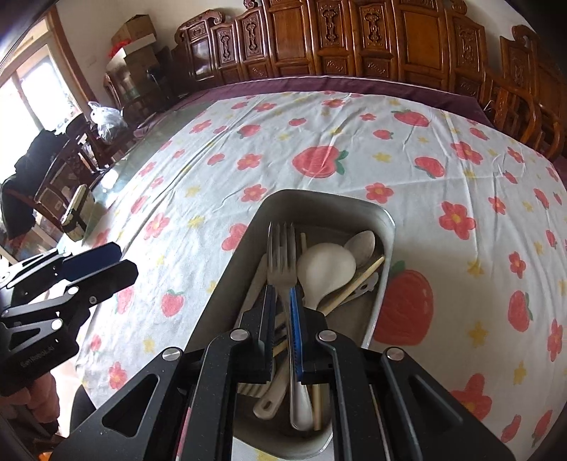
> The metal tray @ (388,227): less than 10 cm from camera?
Nope
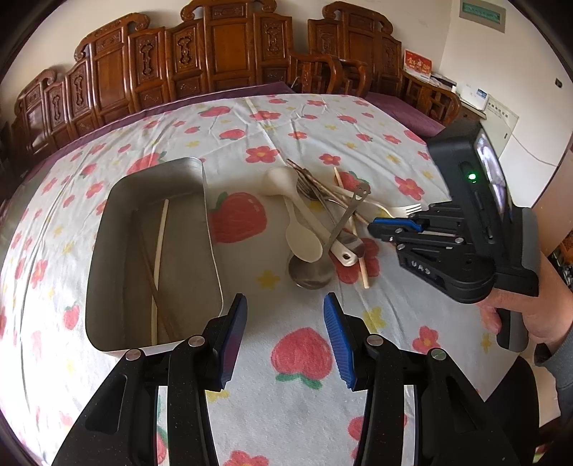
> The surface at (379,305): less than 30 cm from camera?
Yep
